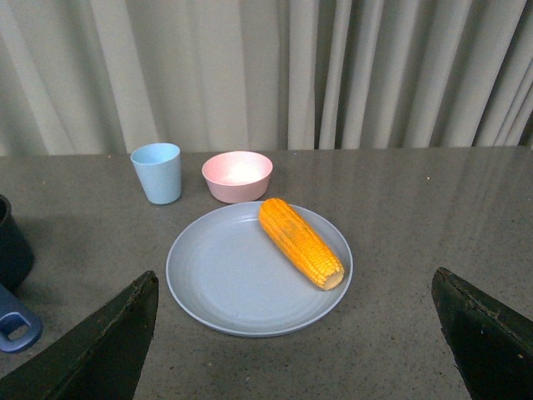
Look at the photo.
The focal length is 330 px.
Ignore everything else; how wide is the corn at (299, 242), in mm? 47 mm
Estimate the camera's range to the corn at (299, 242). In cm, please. 40.6 cm
